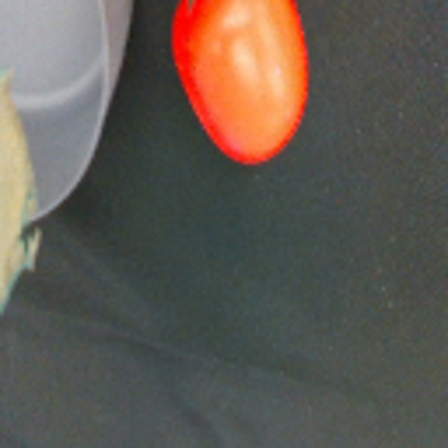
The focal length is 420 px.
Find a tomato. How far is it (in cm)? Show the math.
Pixel: (243, 64)
Endpoints: (183, 82), (306, 82)
Span in the image = 306 - 183 = 123 px
Real span ~ 4.8 cm
Depth = focal length * real span / span in the image = 420 * 4.8 / 123 = 16.4 cm
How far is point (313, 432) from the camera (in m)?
0.331
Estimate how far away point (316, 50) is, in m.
0.207
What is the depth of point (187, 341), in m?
0.287
